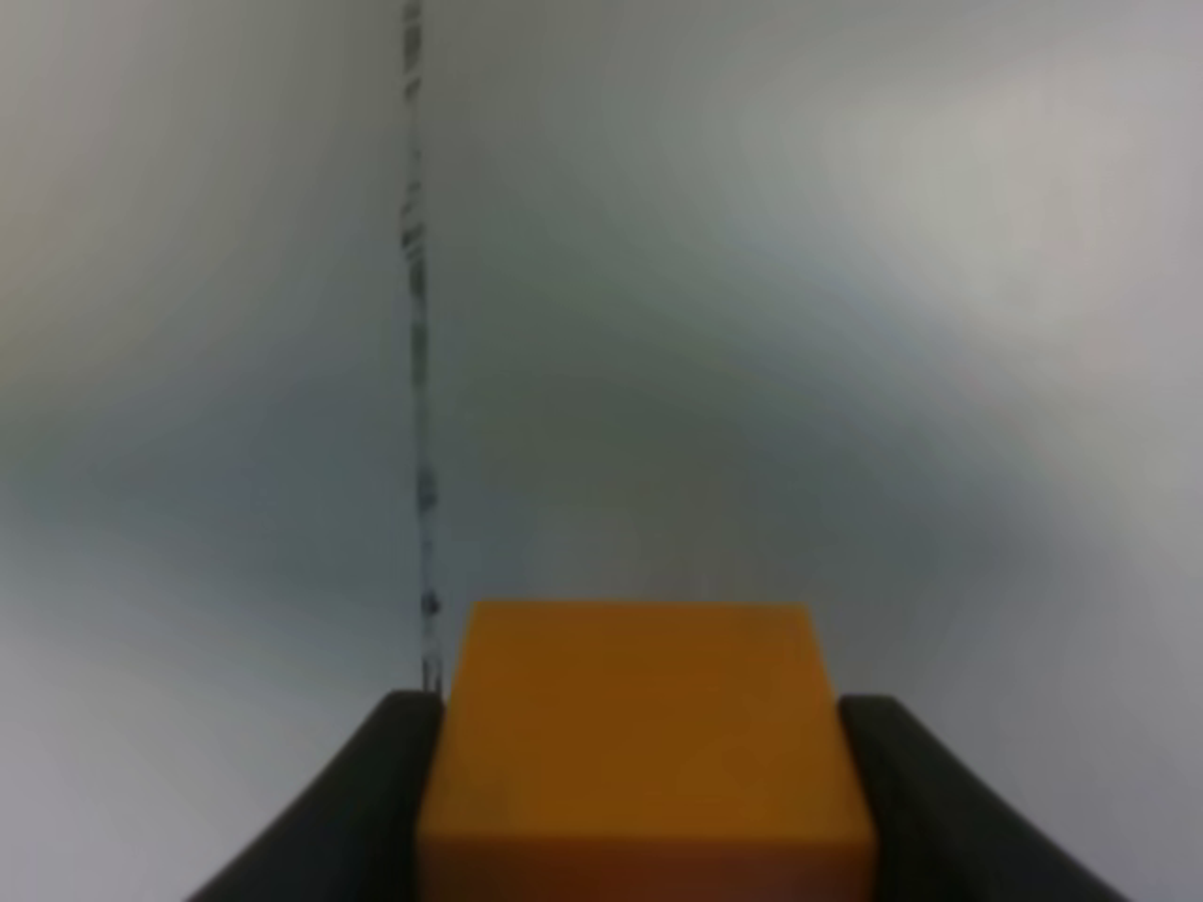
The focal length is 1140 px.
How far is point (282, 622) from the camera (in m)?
0.174
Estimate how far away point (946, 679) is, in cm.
17.4
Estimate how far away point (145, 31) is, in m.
0.148
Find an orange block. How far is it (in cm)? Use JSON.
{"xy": [636, 752], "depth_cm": 10.5}
